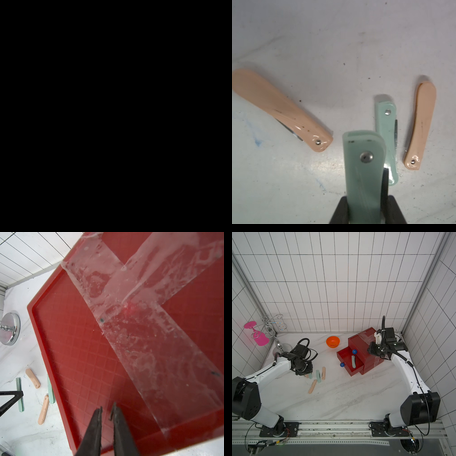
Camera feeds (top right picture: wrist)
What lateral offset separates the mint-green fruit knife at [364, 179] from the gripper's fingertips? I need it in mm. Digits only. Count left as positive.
-2
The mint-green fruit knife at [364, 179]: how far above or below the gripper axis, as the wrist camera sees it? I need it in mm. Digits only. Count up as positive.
27
